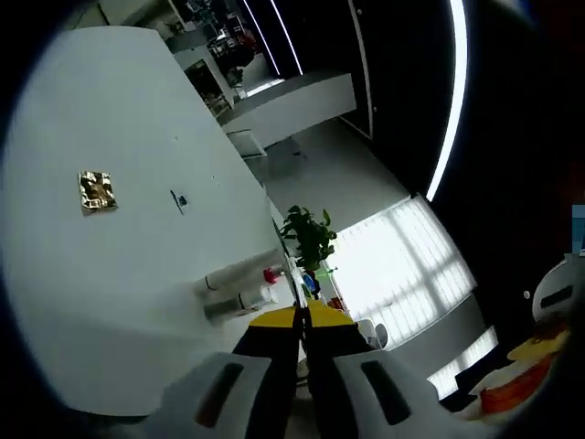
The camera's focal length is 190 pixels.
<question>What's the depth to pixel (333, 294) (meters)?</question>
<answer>about 2.330 m</answer>
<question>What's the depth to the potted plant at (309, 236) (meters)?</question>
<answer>about 1.039 m</answer>
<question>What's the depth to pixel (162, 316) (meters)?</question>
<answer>about 0.193 m</answer>
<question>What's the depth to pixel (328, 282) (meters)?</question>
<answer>about 2.423 m</answer>
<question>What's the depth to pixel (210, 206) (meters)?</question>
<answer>about 0.509 m</answer>
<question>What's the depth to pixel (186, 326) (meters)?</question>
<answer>about 0.228 m</answer>
